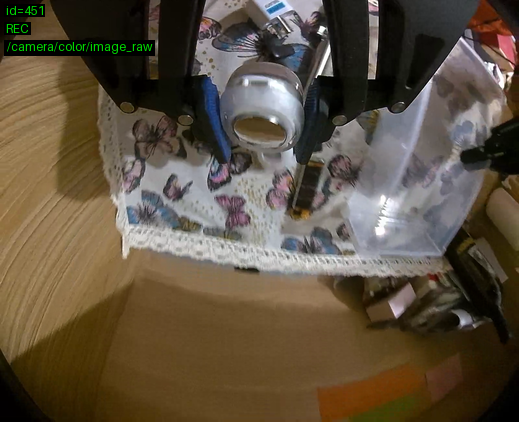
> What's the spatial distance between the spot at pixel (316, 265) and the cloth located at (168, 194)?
0.236 meters
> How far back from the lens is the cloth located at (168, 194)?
0.239 meters
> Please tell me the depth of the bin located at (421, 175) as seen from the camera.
0.213 meters
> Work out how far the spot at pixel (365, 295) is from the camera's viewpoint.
0.306 meters
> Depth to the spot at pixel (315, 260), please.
0.294 meters
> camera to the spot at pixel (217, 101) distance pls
0.083 meters
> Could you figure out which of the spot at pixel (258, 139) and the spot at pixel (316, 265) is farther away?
the spot at pixel (316, 265)
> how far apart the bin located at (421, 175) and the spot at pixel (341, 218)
0.135 meters
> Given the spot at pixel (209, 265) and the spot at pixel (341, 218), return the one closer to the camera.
the spot at pixel (341, 218)
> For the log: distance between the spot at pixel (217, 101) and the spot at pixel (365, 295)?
0.369 meters
